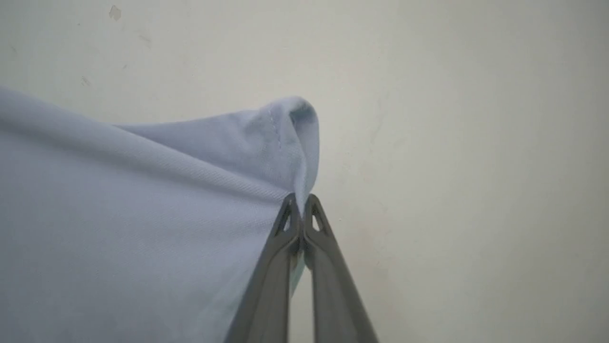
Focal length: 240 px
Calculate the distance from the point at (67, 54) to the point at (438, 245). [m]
0.594 m.
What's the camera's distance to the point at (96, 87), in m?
0.340 m.
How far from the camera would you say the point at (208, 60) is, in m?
0.314 m.
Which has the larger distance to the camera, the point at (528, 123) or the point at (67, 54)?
The point at (67, 54).
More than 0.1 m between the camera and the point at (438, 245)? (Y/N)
Y.
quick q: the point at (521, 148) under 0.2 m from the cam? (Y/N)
N.
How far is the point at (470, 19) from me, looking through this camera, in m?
0.268 m.
